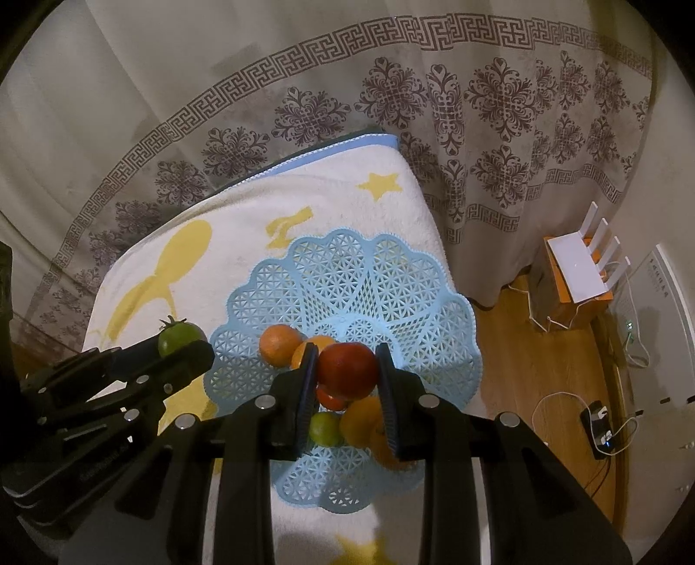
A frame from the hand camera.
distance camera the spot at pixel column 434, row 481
approximately 4.7 centimeters
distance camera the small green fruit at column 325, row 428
approximately 18.0 centimeters
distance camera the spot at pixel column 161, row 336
approximately 12.8 centimeters
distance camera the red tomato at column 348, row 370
approximately 10.8 centimeters
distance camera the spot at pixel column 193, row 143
approximately 38.8 centimeters
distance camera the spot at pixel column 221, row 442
approximately 6.3 centimeters
